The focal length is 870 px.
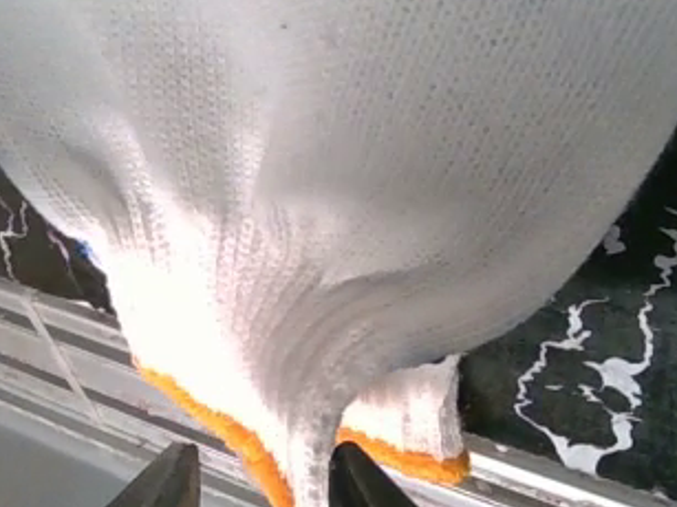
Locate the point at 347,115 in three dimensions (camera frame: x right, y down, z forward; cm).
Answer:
(0.1, -1.9, 12.4)

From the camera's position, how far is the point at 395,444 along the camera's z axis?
18.1 cm

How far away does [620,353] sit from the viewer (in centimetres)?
15.5

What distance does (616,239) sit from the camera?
0.140 metres

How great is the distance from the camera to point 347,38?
117 mm

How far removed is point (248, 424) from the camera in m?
0.171

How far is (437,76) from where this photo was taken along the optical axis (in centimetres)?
11.4

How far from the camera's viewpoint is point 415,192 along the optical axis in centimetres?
12.5

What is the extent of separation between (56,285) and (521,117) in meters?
0.168

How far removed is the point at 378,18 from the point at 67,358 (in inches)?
7.68

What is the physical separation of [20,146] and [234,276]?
47 mm

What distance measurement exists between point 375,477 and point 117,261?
0.235ft

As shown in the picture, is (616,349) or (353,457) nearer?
(353,457)

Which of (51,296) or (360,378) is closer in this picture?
(360,378)

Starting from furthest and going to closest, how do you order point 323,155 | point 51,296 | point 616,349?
point 51,296
point 616,349
point 323,155

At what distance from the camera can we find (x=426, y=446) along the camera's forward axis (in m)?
0.177

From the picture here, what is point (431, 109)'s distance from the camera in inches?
4.59

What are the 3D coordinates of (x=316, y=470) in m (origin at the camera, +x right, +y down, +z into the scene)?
(-0.004, 0.040, 0.158)

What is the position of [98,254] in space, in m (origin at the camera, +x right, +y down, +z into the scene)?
(-0.047, 0.000, 0.168)

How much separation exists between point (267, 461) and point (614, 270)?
75mm

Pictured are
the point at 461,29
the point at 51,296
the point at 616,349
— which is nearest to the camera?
the point at 461,29

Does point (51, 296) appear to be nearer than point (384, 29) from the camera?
No
